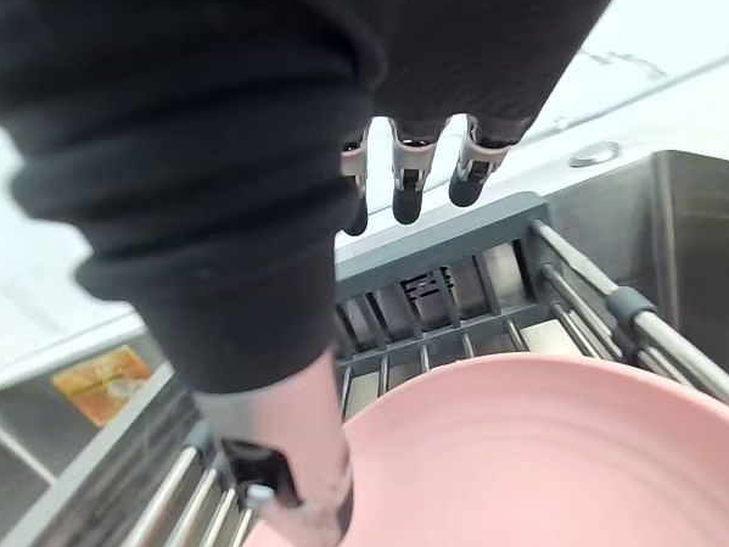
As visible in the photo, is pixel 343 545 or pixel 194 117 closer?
pixel 194 117

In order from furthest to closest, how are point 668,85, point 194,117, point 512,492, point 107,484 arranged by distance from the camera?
point 668,85 > point 107,484 > point 512,492 > point 194,117

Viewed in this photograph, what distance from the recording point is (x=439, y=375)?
0.16 metres

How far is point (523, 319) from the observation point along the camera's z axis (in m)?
0.25

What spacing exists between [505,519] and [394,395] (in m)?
0.06

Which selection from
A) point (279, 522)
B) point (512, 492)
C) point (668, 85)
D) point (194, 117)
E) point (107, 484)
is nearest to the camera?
point (194, 117)

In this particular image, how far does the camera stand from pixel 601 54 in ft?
1.15

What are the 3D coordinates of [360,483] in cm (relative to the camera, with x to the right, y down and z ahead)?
(-0.2, 9.5, 16.2)

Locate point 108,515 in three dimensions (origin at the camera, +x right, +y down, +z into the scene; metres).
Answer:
(-0.130, 0.123, 0.176)

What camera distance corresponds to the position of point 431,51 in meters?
0.07

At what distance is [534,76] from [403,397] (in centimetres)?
13.3

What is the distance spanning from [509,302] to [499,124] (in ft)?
0.60

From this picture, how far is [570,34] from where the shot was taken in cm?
6.3

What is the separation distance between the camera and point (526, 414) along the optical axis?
5.34 inches

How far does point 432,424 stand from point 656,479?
0.08m

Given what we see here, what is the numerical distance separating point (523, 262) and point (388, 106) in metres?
0.19

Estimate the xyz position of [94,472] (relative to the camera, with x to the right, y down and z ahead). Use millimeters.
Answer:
(-139, 102, 179)

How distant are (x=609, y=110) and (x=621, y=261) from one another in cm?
20.7

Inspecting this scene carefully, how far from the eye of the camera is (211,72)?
0.04 metres

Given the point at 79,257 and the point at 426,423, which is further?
the point at 79,257

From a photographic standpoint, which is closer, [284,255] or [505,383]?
[284,255]

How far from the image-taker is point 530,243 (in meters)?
0.24

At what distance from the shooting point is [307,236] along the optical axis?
0.172ft
